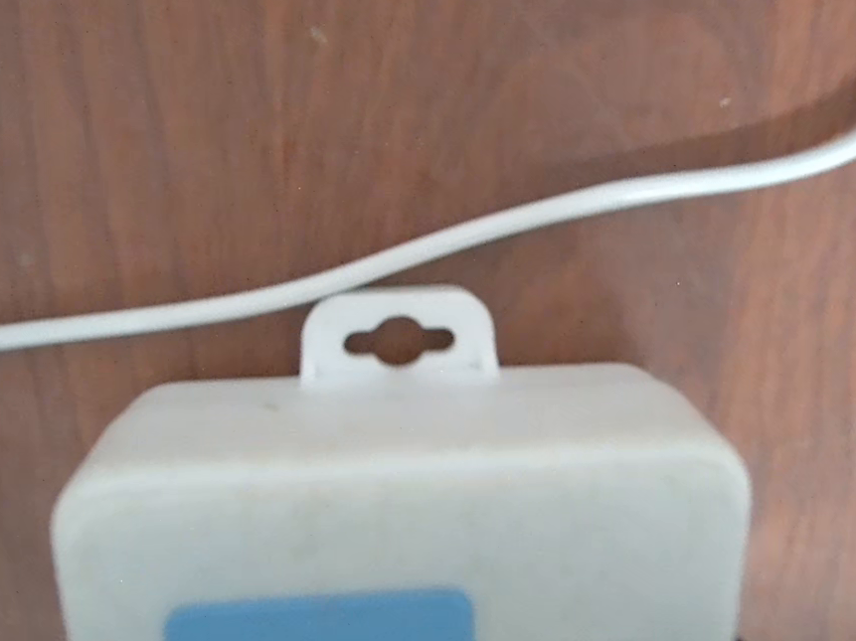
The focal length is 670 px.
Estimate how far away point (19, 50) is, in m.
0.085
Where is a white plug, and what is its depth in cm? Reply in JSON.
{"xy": [396, 577], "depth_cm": 6.5}
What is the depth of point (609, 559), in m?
0.067
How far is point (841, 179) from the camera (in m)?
0.095
